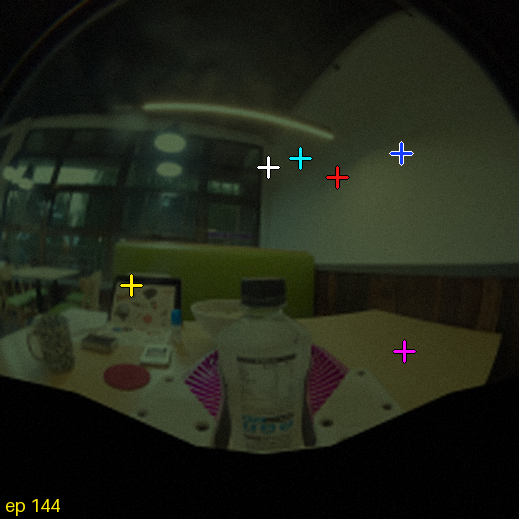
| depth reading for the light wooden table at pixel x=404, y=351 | 1.3 feet |
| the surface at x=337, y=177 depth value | 5.3 feet |
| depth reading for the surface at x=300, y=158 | 7.2 feet |
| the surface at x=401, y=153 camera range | 3.1 feet |
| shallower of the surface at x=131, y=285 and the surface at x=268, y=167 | the surface at x=131, y=285 |
